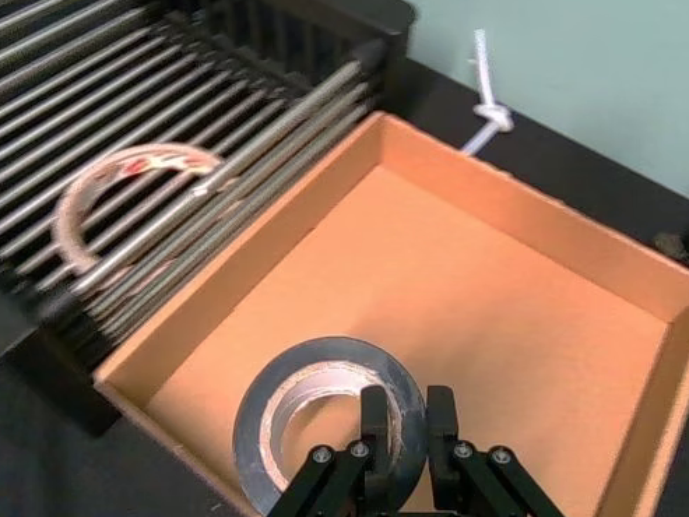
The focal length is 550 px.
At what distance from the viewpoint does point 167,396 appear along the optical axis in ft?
0.847

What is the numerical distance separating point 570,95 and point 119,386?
30.6cm

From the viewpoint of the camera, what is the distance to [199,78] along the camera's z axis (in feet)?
1.239

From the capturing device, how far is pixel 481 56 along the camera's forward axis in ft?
1.186

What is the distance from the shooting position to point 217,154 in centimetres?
33.3

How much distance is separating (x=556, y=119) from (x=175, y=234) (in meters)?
0.265

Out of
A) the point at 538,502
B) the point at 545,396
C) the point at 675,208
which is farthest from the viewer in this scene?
the point at 675,208

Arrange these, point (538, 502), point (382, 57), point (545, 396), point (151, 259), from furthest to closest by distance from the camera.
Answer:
point (382, 57) > point (545, 396) > point (151, 259) > point (538, 502)

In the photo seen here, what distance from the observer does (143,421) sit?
0.723 feet

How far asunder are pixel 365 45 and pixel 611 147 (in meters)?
0.182

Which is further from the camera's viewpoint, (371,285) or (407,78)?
(407,78)

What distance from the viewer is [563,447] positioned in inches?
9.50

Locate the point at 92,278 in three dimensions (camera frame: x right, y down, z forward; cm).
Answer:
(-8.9, 0.7, 20.3)

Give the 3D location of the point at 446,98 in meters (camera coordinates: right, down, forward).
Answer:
(0.071, -0.112, 0.376)

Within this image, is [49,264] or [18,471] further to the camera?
[49,264]

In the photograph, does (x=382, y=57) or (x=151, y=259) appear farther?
(x=382, y=57)

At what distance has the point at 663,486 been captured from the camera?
0.232m

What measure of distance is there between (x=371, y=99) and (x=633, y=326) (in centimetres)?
18.5

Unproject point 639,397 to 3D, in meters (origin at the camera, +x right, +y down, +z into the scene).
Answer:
(0.140, 0.066, 0.253)

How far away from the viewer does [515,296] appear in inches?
11.24

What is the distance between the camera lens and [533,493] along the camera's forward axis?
13.9 centimetres

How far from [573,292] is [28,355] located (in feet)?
0.808

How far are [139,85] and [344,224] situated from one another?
6.76 inches
